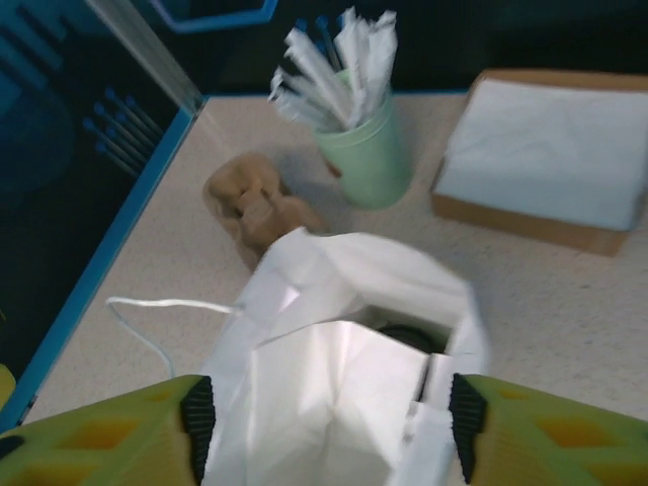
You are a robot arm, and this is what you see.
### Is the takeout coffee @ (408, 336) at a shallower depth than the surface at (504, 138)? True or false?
true

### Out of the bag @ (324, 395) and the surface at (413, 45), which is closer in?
the bag @ (324, 395)

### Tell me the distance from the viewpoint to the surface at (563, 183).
437 millimetres

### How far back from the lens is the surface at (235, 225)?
515 millimetres

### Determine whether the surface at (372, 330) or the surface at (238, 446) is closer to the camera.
the surface at (238, 446)

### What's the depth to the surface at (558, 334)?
413 millimetres

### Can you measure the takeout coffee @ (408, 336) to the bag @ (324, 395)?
89 millimetres

